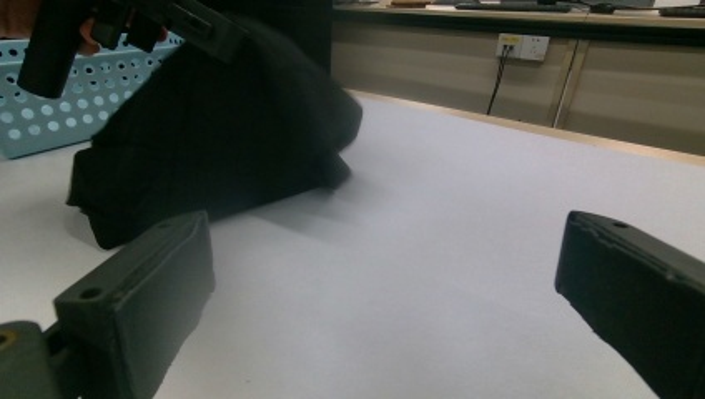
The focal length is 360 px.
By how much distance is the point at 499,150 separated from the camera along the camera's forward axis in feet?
1.210

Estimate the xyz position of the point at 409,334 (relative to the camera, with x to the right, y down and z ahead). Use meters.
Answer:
(0.028, 0.065, 0.174)

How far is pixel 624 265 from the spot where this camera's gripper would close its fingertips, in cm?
6.1

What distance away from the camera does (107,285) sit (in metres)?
0.058

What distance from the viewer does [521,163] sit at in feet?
1.126

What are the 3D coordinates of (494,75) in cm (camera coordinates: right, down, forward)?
(55.7, -48.4, 139.4)

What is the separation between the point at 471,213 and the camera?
266mm

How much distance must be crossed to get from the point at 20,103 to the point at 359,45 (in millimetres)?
1478

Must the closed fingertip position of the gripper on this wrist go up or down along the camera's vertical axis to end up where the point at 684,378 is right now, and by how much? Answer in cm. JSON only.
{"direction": "down", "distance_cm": 2.2}

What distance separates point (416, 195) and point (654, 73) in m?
1.344

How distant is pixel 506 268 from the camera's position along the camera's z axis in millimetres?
215

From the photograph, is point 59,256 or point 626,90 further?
point 626,90

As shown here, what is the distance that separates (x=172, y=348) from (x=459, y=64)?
5.115 ft

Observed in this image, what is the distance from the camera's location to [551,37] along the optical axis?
48.97 inches

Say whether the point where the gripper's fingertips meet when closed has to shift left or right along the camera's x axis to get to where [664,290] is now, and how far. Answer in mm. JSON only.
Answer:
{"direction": "right", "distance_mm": 47}

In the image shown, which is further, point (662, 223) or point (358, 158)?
point (358, 158)

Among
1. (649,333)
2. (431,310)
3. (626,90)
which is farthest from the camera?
(626,90)

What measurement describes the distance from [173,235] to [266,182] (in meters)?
0.194

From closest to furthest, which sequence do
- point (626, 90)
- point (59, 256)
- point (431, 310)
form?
point (431, 310)
point (59, 256)
point (626, 90)

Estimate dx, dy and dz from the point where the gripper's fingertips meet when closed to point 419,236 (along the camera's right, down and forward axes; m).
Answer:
(0.037, 0.016, 0.130)

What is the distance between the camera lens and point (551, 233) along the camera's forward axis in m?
0.245

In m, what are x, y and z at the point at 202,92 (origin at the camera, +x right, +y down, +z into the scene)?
(-0.097, -0.070, 0.234)

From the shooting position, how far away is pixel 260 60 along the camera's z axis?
0.789 ft

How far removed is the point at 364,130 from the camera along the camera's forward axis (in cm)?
41.4

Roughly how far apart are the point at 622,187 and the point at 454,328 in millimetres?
231

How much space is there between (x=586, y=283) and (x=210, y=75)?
0.762ft

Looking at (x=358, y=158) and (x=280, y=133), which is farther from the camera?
(x=358, y=158)
